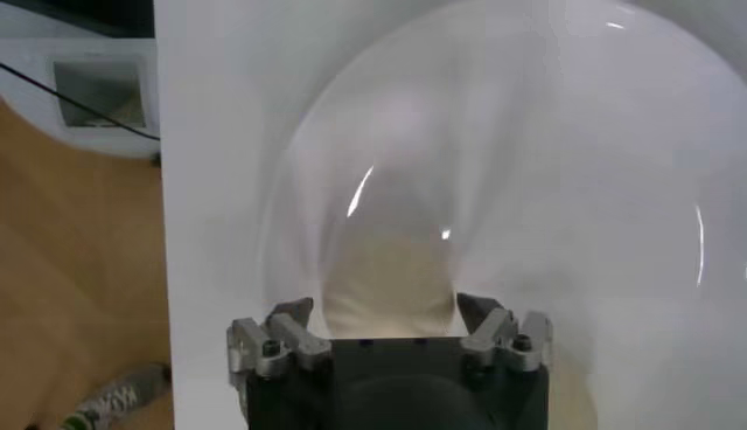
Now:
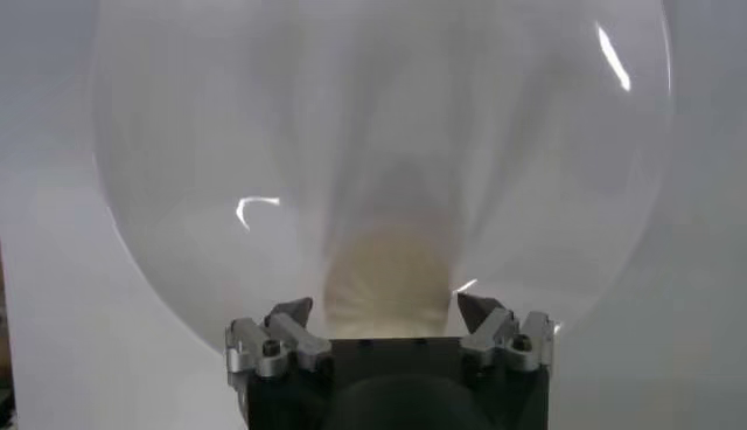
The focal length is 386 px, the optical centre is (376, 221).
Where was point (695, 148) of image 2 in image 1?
out of view
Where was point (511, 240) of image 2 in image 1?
[638, 343]
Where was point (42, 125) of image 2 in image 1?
[210, 282]
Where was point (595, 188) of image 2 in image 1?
[719, 287]
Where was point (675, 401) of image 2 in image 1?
out of view
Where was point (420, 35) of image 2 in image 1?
[529, 170]
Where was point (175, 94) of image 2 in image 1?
[322, 246]
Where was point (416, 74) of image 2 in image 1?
[528, 203]
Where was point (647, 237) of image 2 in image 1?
out of view
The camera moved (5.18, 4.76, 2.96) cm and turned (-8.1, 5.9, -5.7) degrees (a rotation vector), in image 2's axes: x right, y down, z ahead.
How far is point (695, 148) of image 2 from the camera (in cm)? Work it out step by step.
In image 1: out of view, so can't triangulate
Depth ≈ 24.9 cm
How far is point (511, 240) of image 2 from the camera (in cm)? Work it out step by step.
In image 1: (638, 343)
Lens distortion: small
Without the rotation = (638, 343) rotated by (8.1, -5.9, 5.7) degrees = (566, 301)
Parallax in y = 301 - 240 = 61 px
Pixels from centre = 301 - 221 = 80 px
Depth = (focal length · move down - pixels from centre · move ahead) / parallax = (386 · 4.76 - 80 · 2.96) / 61 = (1837.36 - 236.8) / 61 = 1600.56 / 61 = 26.2 cm
